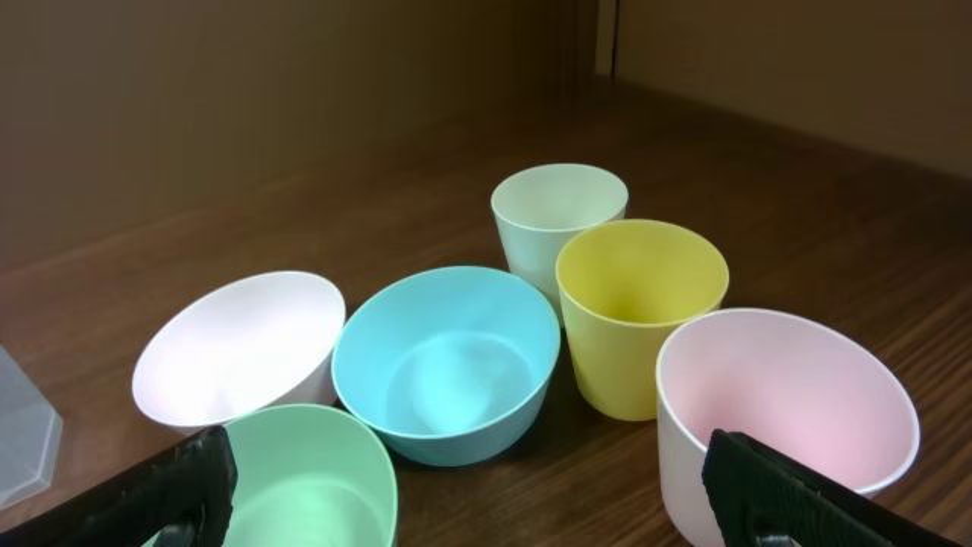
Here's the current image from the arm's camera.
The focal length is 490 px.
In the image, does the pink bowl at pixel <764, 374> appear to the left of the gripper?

Nope

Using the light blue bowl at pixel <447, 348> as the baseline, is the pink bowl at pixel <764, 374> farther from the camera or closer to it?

Closer

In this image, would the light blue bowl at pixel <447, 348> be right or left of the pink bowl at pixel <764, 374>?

Left

